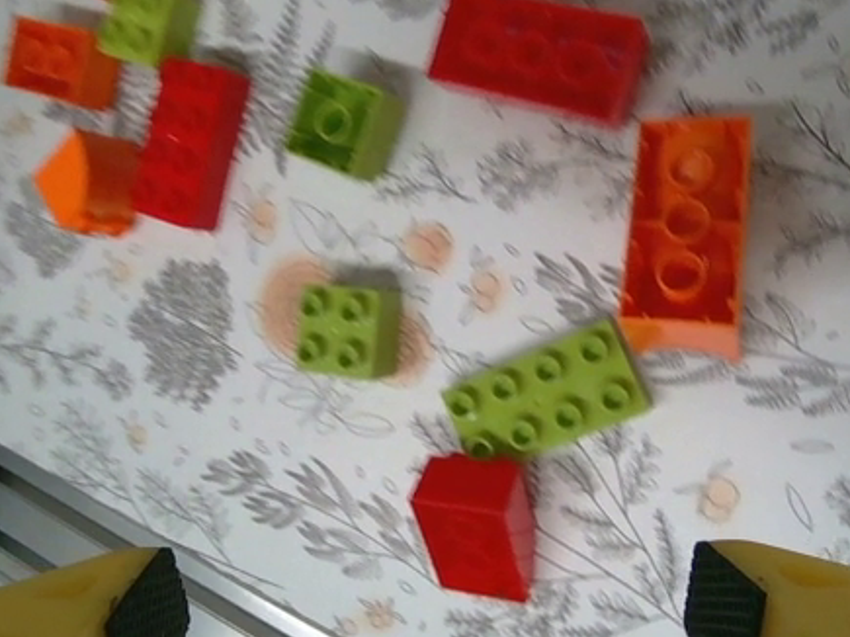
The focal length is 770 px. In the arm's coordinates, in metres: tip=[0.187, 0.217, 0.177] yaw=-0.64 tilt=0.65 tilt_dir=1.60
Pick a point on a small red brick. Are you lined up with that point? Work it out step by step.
Small red brick: at (475, 526)
Where the gripper would land if lowered straight down: (652, 423)
Gap right in the picture ≈ -0.049 m
Gap up in the picture ≈ -0.030 m
Picture right, in the arm's axes = (cos(yaw), sin(yaw)) = (cos(-0.64), sin(-0.64)) = (0.802, -0.597)
Picture up, in the arm's axes = (-sin(yaw), cos(yaw)) = (0.597, 0.802)
Move = gap right × picture right + gap up × picture up = -0.049 × (0.802, -0.597) + (-0.030) × (0.597, 0.802) = (-0.057, 0.005) m
New position = tip + move = (0.187, 0.217) + (-0.057, 0.005) = (0.130, 0.222) m
Distance to move = √((-0.057)² + 0.005²) = 0.057 m
Lined up (within 0.02 m)? 0.057 ≥ 0.02, so no
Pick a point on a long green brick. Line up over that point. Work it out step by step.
Long green brick: at (550, 387)
Where the gripper would land if lowered straight down: (652, 423)
Gap right in the picture ≈ -0.030 m
Gap up in the picture ≈ 0.012 m
Picture right, in the arm's axes = (cos(yaw), sin(yaw)) = (cos(-0.64), sin(-0.64)) = (0.802, -0.597)
Picture up, in the arm's axes = (-sin(yaw), cos(yaw)) = (0.597, 0.802)
Move = gap right × picture right + gap up × picture up = -0.030 × (0.802, -0.597) + 0.012 × (0.597, 0.802) = (-0.017, 0.028) m
New position = tip + move = (0.187, 0.217) + (-0.017, 0.028) = (0.170, 0.245) m
Distance to move = √((-0.017)² + 0.028²) = 0.033 m
Lined up already (within 0.02 m)? 0.033 ≥ 0.02, so no
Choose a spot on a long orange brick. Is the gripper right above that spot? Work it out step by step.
Long orange brick: at (686, 235)
Where the gripper would land if lowered straight down: (652, 423)
Gap right in the picture ≈ 0.016 m
Gap up in the picture ≈ 0.056 m
Picture right, in the arm's axes = (cos(yaw), sin(yaw)) = (cos(-0.64), sin(-0.64)) = (0.802, -0.597)
Picture up, in the arm's axes = (-sin(yaw), cos(yaw)) = (0.597, 0.802)
Move = gap right × picture right + gap up × picture up = 0.016 × (0.802, -0.597) + 0.056 × (0.597, 0.802) = (0.046, 0.035) m
New position = tip + move = (0.187, 0.217) + (0.046, 0.035) = (0.233, 0.252) m
Distance to move = √(0.046² + 0.035²) = 0.058 m
Lined up (within 0.02 m)? 0.058 ≥ 0.02, so no
